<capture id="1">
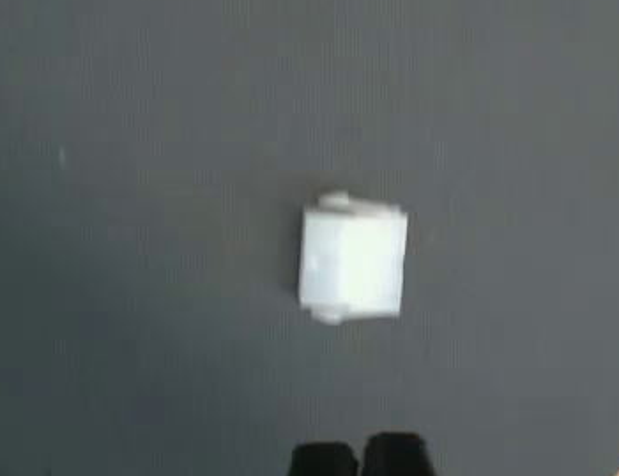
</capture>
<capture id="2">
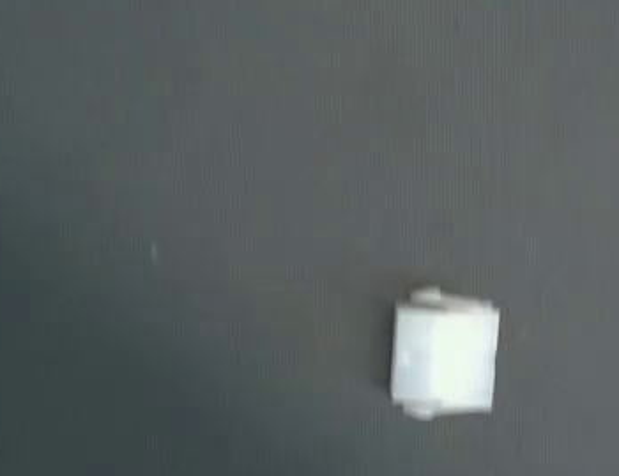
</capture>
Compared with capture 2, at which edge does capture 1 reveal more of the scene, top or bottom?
bottom
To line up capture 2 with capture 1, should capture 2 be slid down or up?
up
